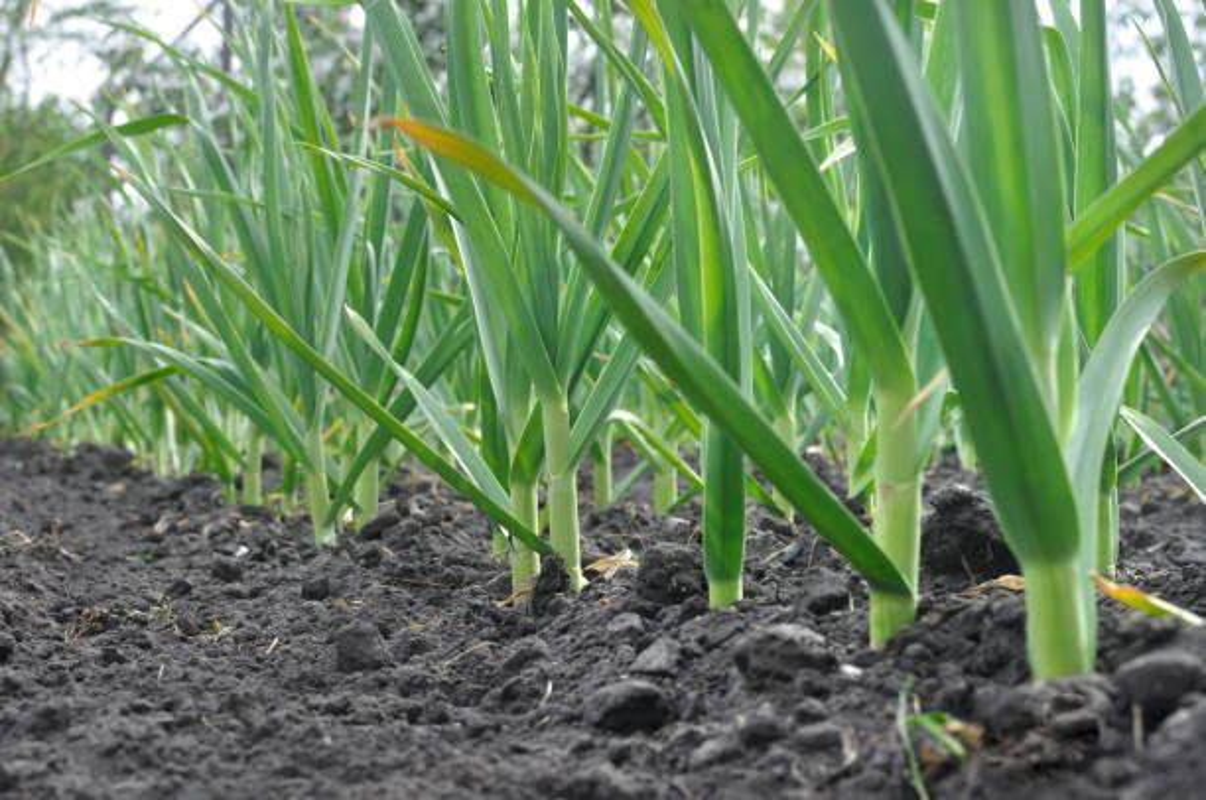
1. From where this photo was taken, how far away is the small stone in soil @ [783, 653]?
roughly 0.632 m
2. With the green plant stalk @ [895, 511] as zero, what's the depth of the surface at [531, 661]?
roughly 0.124 m
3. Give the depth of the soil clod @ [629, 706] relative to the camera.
roughly 0.644 m
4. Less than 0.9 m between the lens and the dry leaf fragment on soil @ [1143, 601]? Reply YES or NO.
YES
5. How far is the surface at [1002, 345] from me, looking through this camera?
roughly 0.526 m
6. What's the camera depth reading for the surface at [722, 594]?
roughly 0.728 m
